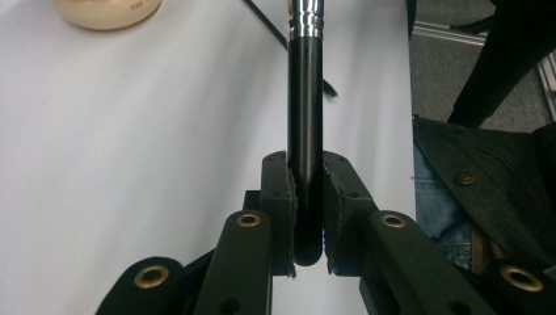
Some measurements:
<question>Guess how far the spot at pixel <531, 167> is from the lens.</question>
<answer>Approximately 29.3 cm.</answer>
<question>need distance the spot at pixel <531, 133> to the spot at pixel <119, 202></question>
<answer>Approximately 43.2 cm.</answer>
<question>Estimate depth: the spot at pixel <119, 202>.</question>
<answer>Approximately 19.6 cm.</answer>
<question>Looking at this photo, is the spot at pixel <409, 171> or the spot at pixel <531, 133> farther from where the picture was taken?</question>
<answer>The spot at pixel <531, 133>.</answer>
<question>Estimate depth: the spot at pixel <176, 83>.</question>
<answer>Approximately 24.5 cm.</answer>
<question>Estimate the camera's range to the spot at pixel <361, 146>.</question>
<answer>Approximately 22.2 cm.</answer>
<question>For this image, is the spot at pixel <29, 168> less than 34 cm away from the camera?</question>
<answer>Yes.</answer>
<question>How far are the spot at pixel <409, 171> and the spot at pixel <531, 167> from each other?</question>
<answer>Approximately 18.2 cm.</answer>
